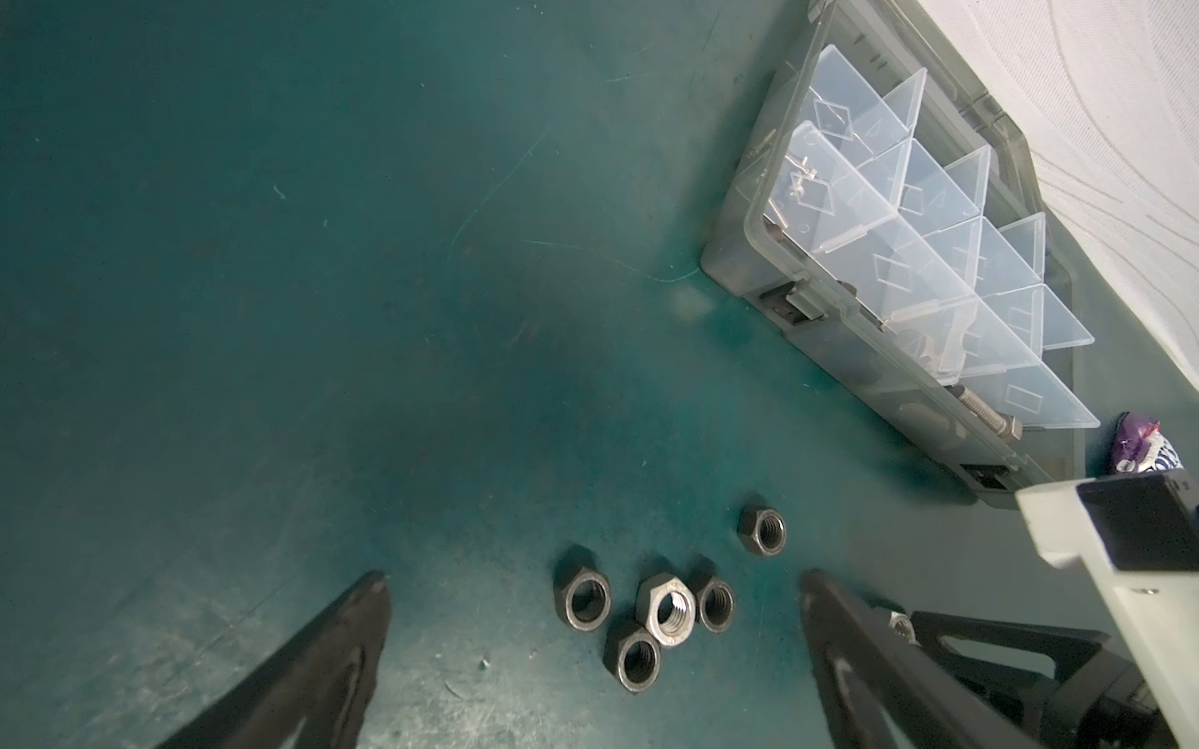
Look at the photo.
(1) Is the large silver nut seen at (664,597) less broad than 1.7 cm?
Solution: no
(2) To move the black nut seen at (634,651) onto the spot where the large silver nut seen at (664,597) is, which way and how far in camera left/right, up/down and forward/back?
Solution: right: 1.4 cm, up: 1.5 cm and forward: 1.2 cm
